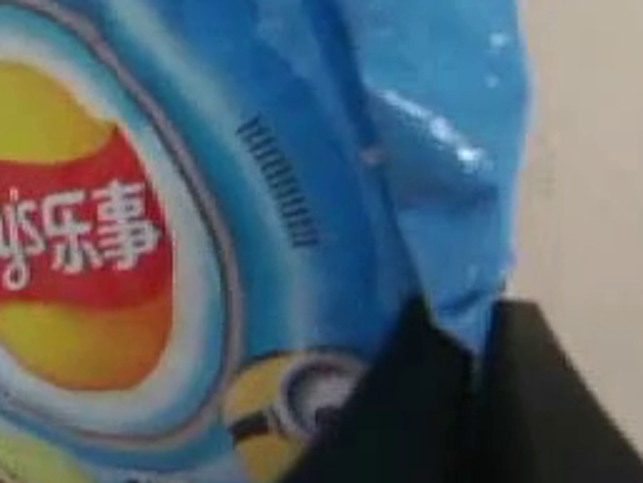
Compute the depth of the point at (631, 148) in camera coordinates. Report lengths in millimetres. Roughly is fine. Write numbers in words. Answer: three hundred thirty-five millimetres
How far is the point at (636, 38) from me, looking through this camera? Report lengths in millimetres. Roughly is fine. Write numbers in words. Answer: three hundred forty millimetres
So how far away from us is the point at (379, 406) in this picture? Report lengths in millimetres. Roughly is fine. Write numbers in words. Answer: ninety-five millimetres
